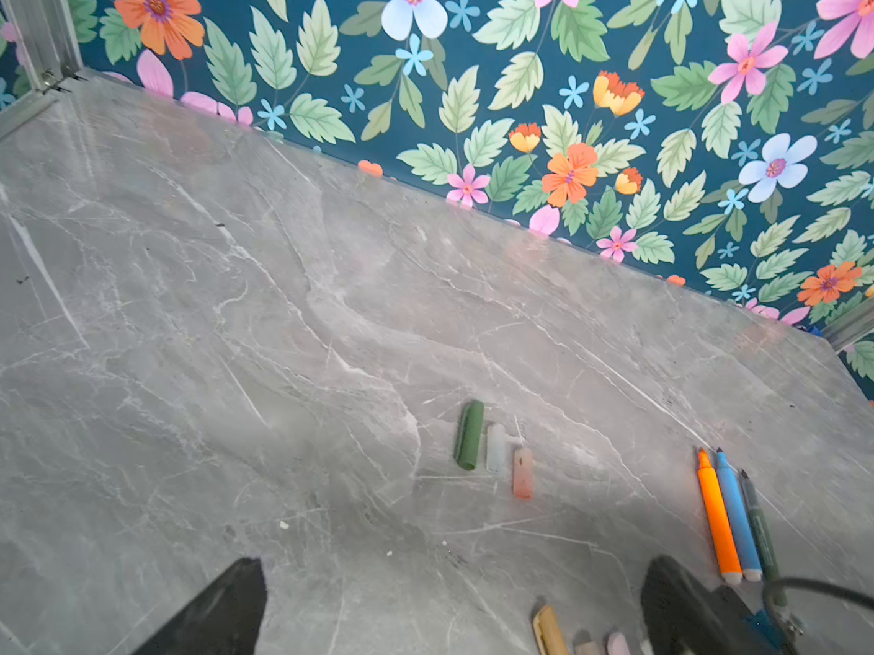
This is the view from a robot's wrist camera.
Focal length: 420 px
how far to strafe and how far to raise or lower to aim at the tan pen Right: 0.064 m / down: 0.199 m.
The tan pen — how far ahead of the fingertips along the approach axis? Approx. 0.093 m.
